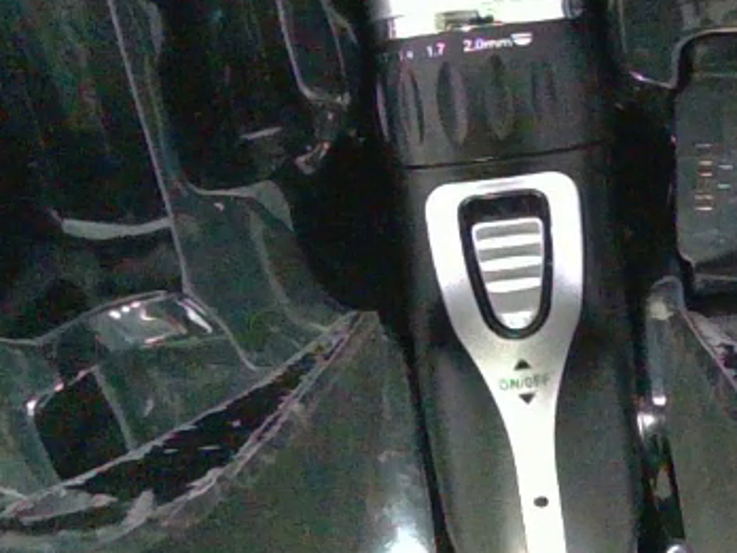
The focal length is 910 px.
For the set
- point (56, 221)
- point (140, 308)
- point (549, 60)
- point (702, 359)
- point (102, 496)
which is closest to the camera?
point (102, 496)

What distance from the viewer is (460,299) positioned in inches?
6.09

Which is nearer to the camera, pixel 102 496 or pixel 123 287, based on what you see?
pixel 102 496

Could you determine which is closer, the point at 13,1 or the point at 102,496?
the point at 102,496

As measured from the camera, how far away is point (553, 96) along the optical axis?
0.469ft

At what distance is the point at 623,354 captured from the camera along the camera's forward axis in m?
0.159

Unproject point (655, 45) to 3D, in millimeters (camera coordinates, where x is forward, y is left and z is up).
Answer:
(136, -45, 36)

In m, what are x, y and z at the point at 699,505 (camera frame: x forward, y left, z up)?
(0.109, -0.041, -0.028)

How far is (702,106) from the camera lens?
0.463ft

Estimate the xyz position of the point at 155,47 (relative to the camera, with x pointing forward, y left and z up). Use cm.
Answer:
(14.8, 3.3, 3.6)

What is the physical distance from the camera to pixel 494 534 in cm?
16.6

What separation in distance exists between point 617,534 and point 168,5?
12.0cm

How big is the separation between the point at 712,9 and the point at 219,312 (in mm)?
98

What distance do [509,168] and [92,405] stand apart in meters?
0.094

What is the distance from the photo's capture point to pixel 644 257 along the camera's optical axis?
15.6 cm

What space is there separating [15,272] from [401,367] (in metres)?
0.075

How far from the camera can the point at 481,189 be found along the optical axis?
14.9cm

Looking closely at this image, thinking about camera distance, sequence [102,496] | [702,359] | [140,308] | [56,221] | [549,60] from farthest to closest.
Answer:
[56,221], [140,308], [549,60], [702,359], [102,496]

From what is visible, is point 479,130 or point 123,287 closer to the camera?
point 479,130

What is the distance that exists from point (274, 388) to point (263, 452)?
0.020 m

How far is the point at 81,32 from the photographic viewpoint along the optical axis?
0.181 m

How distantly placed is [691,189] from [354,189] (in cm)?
5.8

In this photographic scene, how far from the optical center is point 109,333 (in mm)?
177
